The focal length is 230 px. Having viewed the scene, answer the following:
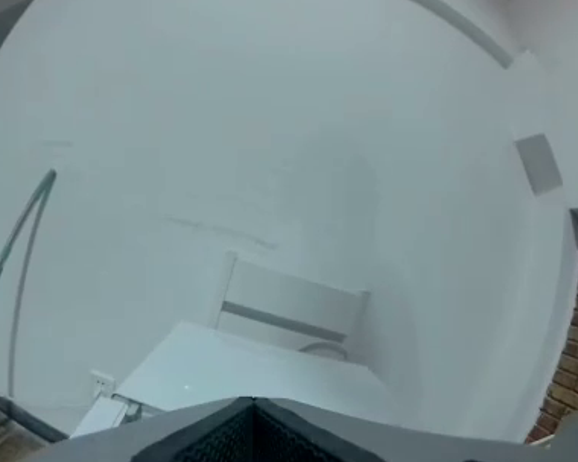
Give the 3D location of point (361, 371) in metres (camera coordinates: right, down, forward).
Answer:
(0.172, 0.301, 0.444)

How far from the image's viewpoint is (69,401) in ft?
1.21

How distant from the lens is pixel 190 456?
45mm

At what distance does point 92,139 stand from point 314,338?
78.7cm

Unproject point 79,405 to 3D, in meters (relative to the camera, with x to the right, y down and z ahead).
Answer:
(-0.618, 0.493, 0.378)

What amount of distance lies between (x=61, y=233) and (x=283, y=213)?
1.955ft

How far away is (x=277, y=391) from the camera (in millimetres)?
274

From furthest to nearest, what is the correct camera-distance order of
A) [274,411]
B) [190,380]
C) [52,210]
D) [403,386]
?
1. [403,386]
2. [52,210]
3. [190,380]
4. [274,411]

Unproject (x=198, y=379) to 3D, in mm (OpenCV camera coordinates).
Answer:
(-114, 190, 239)

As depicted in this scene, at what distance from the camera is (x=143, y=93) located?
0.53 meters

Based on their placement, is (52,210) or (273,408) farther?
(52,210)

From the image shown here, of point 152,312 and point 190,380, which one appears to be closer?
point 190,380

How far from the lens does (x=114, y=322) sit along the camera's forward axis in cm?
44.6

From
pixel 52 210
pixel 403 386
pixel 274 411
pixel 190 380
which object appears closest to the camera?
pixel 274 411

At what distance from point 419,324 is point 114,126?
0.99 metres

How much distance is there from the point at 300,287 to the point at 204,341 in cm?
24.8

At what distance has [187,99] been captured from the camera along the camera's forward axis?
550mm

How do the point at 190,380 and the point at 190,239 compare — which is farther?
the point at 190,239

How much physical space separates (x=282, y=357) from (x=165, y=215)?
421 mm

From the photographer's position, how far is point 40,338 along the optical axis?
1.265ft

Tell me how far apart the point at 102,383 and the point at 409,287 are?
90.5 centimetres

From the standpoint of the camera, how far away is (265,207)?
1.809 feet

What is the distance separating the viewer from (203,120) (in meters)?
0.55
